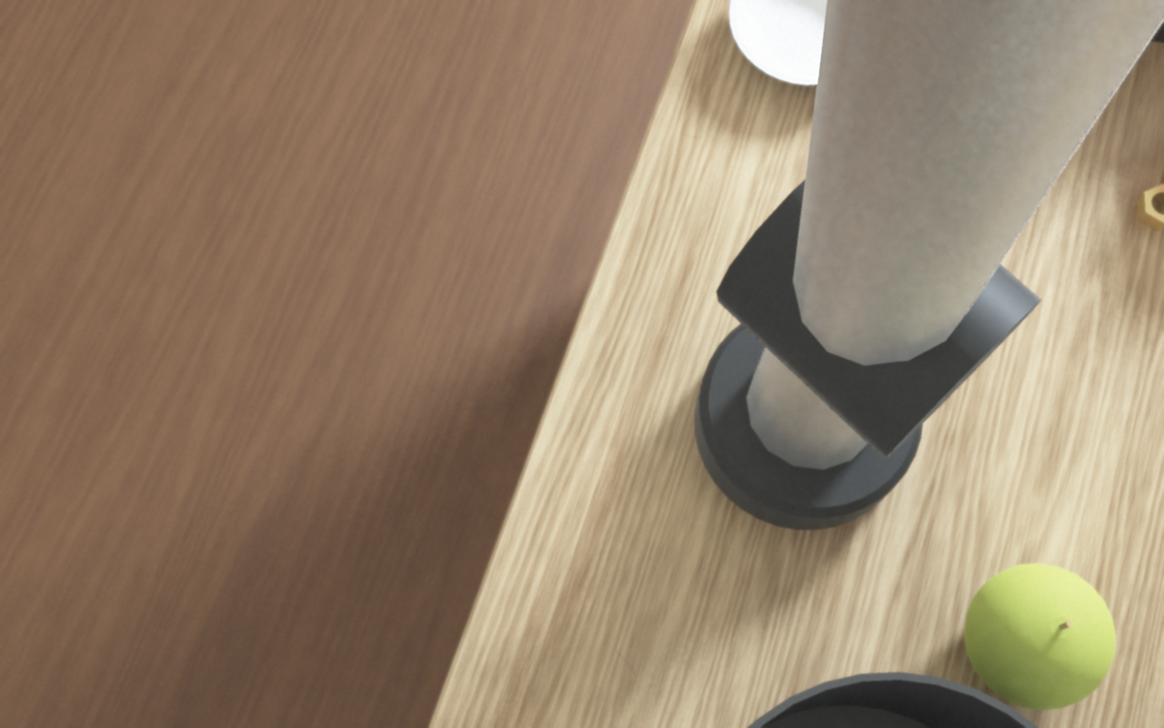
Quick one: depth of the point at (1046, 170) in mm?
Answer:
281
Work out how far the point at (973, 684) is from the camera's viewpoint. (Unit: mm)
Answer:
615
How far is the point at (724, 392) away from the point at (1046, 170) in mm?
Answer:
346
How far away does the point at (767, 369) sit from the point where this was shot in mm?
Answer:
562
